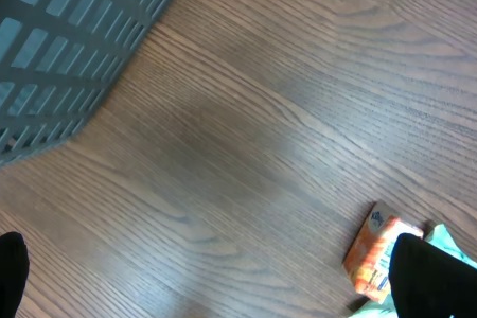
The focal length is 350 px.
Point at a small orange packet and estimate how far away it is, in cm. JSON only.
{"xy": [368, 257], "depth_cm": 29.8}
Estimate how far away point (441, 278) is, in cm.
7.8
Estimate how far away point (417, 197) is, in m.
0.33
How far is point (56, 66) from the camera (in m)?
0.24
